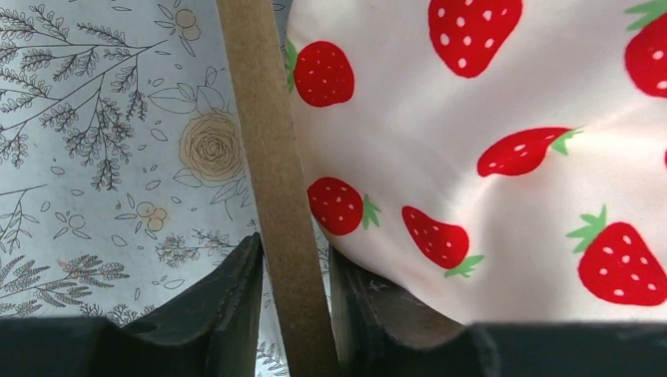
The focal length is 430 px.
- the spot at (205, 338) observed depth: 62 mm.
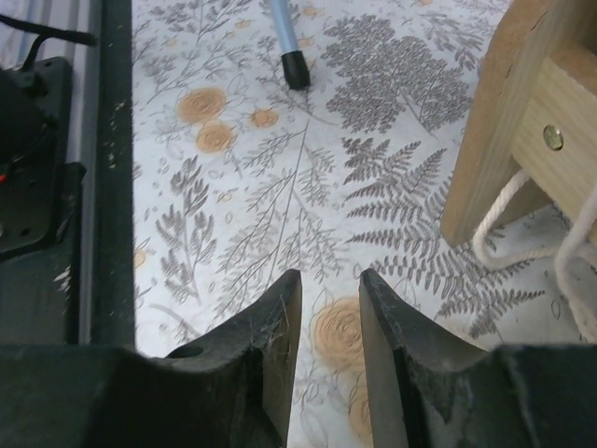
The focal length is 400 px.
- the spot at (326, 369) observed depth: 202 mm.
